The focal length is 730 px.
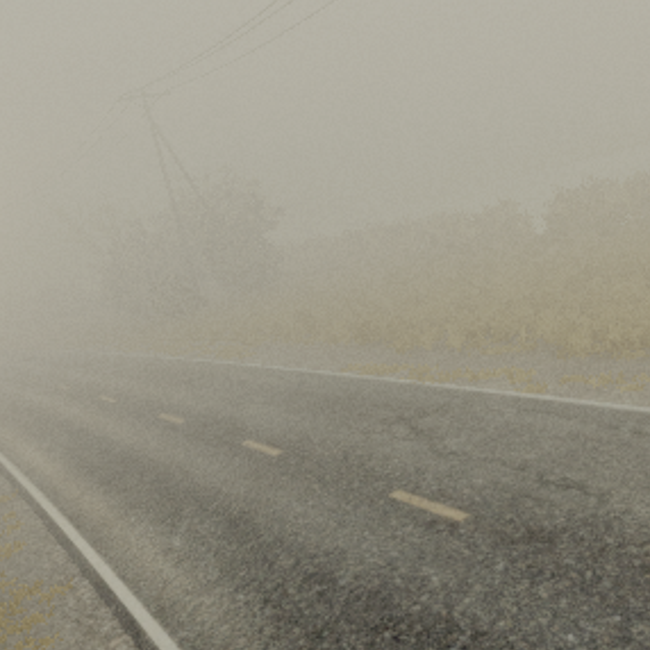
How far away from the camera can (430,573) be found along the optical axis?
7.98 m

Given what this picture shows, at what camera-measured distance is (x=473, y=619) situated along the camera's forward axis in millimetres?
7013

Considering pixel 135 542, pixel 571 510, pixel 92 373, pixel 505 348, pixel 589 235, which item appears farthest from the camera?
pixel 92 373

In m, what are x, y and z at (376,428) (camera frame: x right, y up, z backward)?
(0.90, -1.89, -13.02)

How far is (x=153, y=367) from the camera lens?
2657 cm

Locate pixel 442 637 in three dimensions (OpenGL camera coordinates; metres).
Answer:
(1.11, -3.02, -6.91)

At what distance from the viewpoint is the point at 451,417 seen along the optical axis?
41.2ft

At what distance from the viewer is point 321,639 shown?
24.6ft

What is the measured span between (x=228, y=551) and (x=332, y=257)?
3162cm

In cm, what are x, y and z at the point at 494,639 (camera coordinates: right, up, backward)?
(155, -292, -664)

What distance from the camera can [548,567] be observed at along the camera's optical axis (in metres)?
7.45

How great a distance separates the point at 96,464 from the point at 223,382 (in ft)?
16.2

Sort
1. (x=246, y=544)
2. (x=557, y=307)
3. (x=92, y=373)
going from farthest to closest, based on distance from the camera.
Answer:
(x=92, y=373)
(x=557, y=307)
(x=246, y=544)

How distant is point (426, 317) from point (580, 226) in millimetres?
8947

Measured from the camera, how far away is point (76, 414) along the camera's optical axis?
22.2 m

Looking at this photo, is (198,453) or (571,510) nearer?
(571,510)

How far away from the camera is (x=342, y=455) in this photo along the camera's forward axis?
12.2 meters

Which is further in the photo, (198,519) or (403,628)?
(198,519)

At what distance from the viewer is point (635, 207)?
2504cm

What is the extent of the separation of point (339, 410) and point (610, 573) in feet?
26.6

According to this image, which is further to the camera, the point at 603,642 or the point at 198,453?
the point at 198,453

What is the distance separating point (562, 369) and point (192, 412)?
900 cm

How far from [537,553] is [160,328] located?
31291 millimetres
